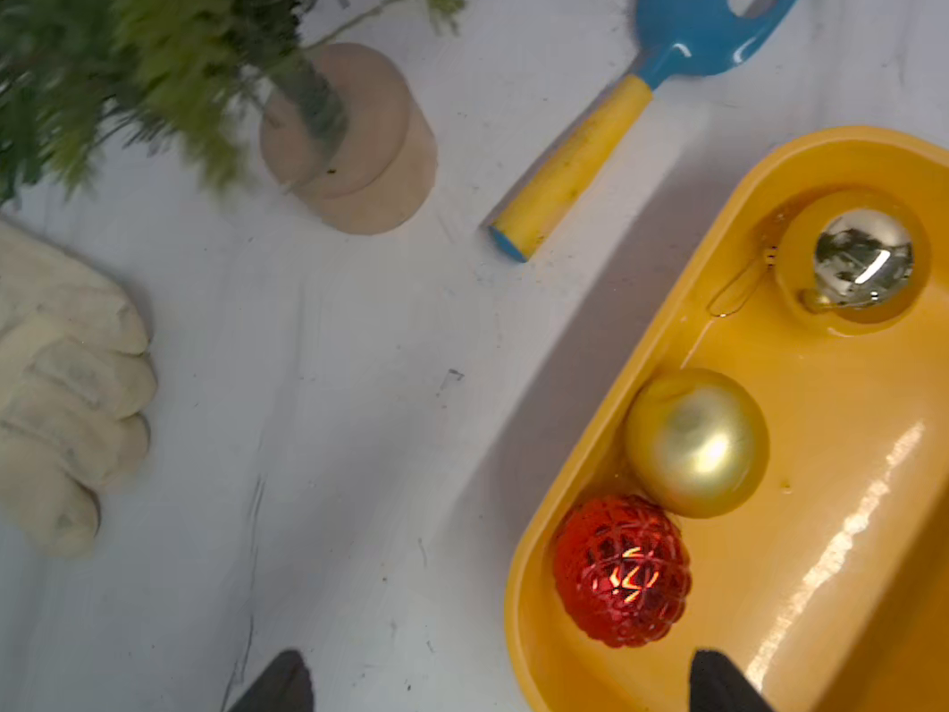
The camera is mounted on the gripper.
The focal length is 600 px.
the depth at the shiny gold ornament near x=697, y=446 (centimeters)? Estimated at 23.5cm.
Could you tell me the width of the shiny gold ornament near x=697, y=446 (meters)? Approximately 0.054m.
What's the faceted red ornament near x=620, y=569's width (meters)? 0.052m
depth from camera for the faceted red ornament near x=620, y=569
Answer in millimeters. About 232mm.
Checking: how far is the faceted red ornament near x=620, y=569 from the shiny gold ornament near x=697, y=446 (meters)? Roughly 0.053m in a straight line.
